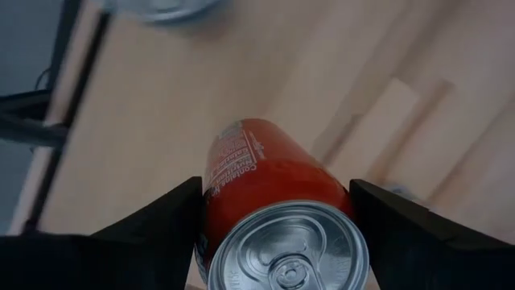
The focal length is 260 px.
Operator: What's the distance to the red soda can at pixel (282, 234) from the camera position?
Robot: 0.08 m
